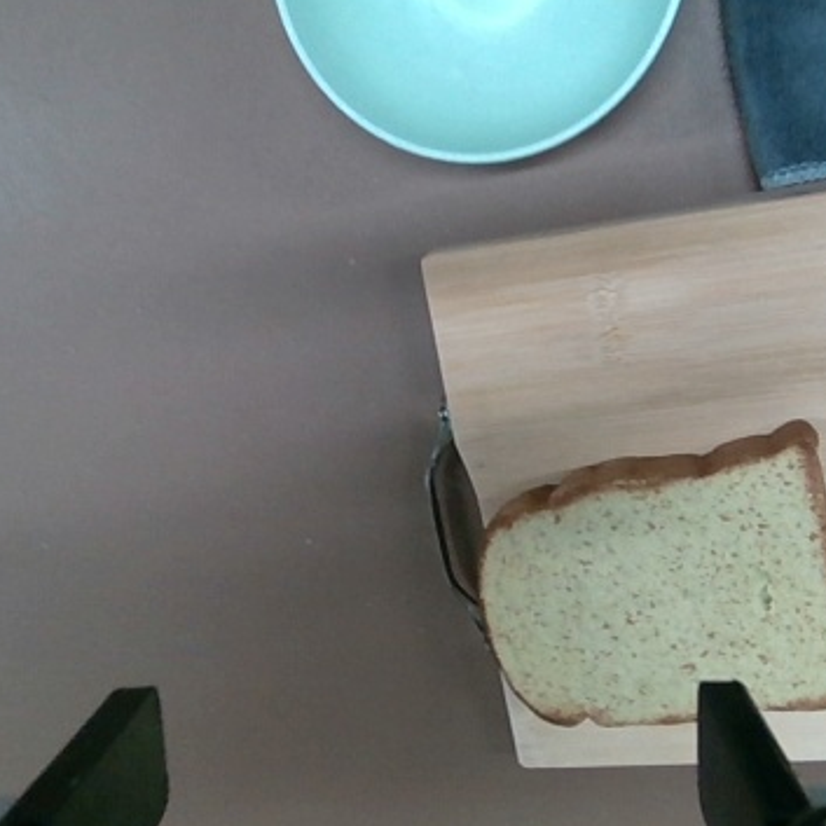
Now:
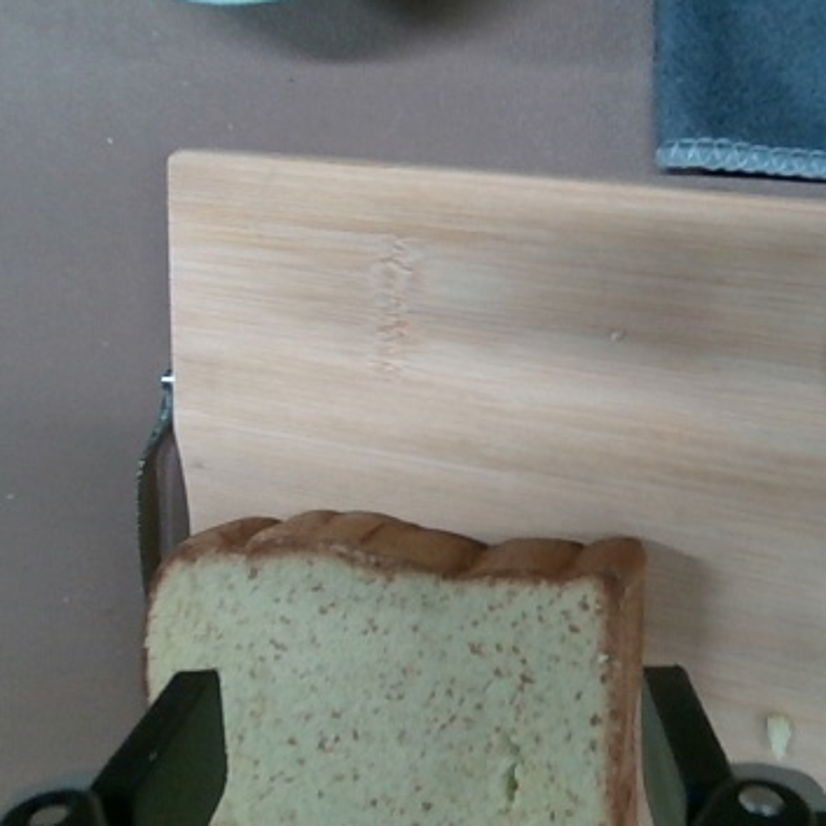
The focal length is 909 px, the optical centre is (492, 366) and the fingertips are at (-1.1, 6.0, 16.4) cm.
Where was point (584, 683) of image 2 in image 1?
[801, 515]
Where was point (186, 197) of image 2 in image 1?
[440, 284]
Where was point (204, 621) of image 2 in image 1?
[525, 564]
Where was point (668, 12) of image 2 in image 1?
[751, 97]
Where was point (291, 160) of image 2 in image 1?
[512, 242]
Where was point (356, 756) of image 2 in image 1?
[655, 619]
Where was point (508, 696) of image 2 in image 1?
[753, 540]
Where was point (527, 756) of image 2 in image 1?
[773, 576]
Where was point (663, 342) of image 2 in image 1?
[793, 293]
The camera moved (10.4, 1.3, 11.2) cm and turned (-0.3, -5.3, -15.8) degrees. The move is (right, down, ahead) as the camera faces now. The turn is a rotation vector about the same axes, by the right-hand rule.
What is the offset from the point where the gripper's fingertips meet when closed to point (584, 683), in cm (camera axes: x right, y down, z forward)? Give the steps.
In image 1: (801, 515)
Lens distortion: small
With the camera's turn undone = (801, 515) rotated by (0.3, 5.3, 15.8) degrees = (842, 608)
Parallax in x = 842 - 584 = 258 px
Pixels from centre = 842 - 492 = 350 px
Depth = (focal length × move right - pixels from centre × move ahead) / parallax = (909 × 10.4 - 350 × 11.2) / 258 = (9453.6 - 3920) / 258 = 5533.6 / 258 = 21.4 cm
Right of the camera = (x - centre x) × depth / focal length = (584 - 492) × 21.4 / 909 = 2.2 cm
Down from the camera = (y - centre y) × depth / focal length = (683 - 366) × 21.4 / 909 = 7.5 cm
Offset = (right, down, depth) - fingertips = (2.2, 7.5, 21.4) - (-1.1, 6.0, 16.4) = (3.3, 1.5, 5.0) cm
Would closing now pinch that exact spot? no
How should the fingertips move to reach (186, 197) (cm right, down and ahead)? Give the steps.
In image 1: (440, 284)
Lens distortion: small
With the camera's turn undone = (440, 284) rotated by (0.3, 5.3, 15.8) degrees = (548, 280)
Parallax in x = 548 - 186 = 362 px
Pixels from centre = 548 - 492 = 56 px
Depth = (focal length × move right - pixels from centre × move ahead) / parallax = (909 × 10.4 - 56 × 11.2) / 362 = (9453.6 - 627.2) / 362 = 8826.4 / 362 = 24.4 cm
Right of the camera = (x - centre x) × depth / focal length = (186 - 492) × 24.4 / 909 = -8.2 cm
Down from the camera = (y - centre y) × depth / focal length = (197 - 366) × 24.4 / 909 = -4.5 cm
Offset = (right, down, depth) - fingertips = (-8.2, -4.5, 24.4) - (-1.1, 6.0, 16.4) = (-7.1, -10.5, 8.0) cm
Would closing now pinch that exact spot? no
